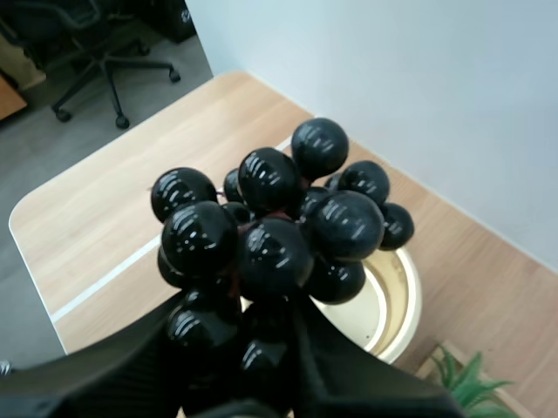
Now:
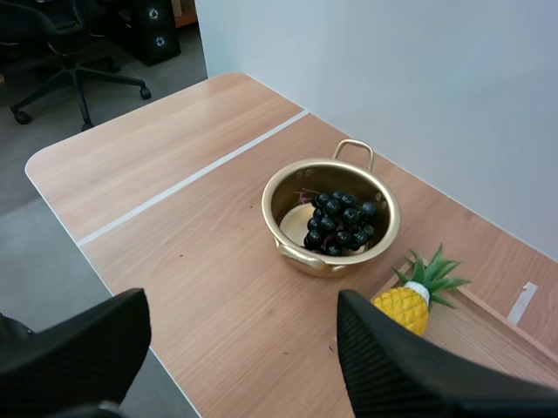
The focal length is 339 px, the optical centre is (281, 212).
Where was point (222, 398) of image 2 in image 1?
out of view
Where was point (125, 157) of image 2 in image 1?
[107, 200]
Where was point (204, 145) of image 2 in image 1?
hidden
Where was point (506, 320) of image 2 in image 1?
out of view
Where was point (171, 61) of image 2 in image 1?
[199, 36]
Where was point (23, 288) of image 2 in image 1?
hidden
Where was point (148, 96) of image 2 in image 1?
[177, 78]
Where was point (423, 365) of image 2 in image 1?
on the gripper
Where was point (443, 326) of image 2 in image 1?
out of view
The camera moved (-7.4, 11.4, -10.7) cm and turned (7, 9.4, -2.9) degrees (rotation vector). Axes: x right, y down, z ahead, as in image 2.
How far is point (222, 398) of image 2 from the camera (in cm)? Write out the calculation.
Same point in image 1: out of view, so can't triangulate
Depth by eye ≈ 33.3 cm
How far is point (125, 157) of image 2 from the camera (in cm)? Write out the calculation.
Same point in image 1: (107, 200)
Lens distortion: small
Without the rotation = (107, 200) rotated by (-7, -9.4, 2.9) degrees = (29, 231)
Parallax in x = 29 - 125 = -96 px
Pixels from centre = 29 - 281 = -252 px
Depth = (focal length × move right - pixels from centre × move ahead) / parallax = (339 × (-7.4) - (-252) × (-10.7)) / (-96) = (-2508.6 - 2696.4) / (-96) = -5205 / (-96) = 54.2 cm
